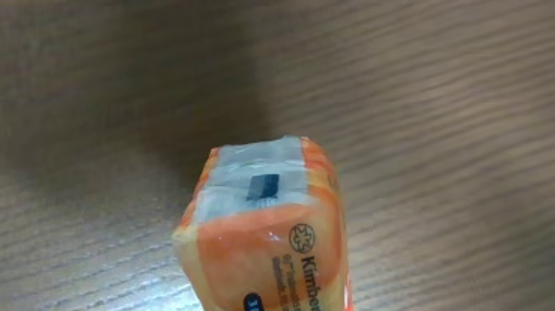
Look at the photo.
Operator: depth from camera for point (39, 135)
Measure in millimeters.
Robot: It's about 154 millimeters away.
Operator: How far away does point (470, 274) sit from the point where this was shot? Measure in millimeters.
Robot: Estimated at 179 millimeters.
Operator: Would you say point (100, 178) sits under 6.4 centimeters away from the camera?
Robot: No.
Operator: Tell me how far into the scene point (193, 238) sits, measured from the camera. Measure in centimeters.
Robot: Close to 6.9 centimeters.
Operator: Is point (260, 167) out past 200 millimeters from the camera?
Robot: No.
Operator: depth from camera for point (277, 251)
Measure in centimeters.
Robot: Maybe 6.8 centimeters.
